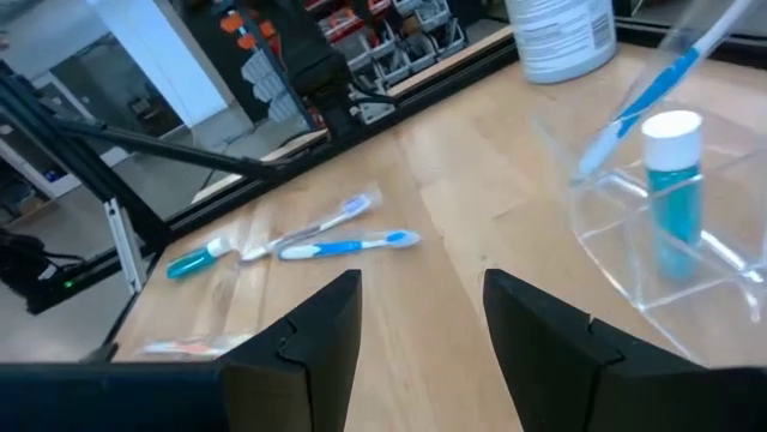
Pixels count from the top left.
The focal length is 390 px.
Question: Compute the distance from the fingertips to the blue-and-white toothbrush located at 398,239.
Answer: ~24.0 centimetres.

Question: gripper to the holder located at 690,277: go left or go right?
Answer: Right.

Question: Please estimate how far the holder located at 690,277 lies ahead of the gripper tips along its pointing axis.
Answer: ~9.4 centimetres.

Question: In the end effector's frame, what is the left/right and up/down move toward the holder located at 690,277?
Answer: Right by 16.1 centimetres / down by 5.1 centimetres.

